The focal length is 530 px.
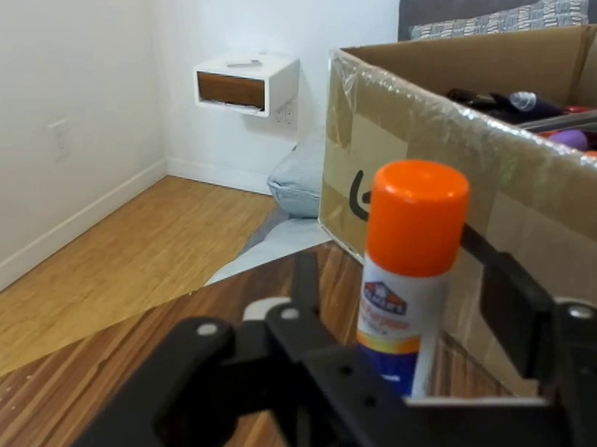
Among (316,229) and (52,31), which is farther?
(52,31)

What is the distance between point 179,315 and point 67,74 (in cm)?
202.4

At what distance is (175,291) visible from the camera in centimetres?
191.3

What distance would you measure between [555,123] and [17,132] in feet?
6.328

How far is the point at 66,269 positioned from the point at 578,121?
1.996 meters

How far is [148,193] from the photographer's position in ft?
8.478

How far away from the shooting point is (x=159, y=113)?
262.0 centimetres

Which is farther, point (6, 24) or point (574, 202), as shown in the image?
point (6, 24)

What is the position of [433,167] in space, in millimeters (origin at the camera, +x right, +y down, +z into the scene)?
(38, -16, 150)

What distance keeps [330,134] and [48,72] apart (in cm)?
193.0

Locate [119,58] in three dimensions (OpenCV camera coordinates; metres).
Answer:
(-0.754, -0.700, 2.253)

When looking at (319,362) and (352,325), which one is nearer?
(319,362)

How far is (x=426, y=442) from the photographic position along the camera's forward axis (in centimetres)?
7.5

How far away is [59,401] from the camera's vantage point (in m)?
0.206

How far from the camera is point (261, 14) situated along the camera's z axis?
2.210 m

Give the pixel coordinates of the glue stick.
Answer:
[397, 300]

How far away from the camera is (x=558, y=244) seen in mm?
180

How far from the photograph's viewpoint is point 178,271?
79.63 inches
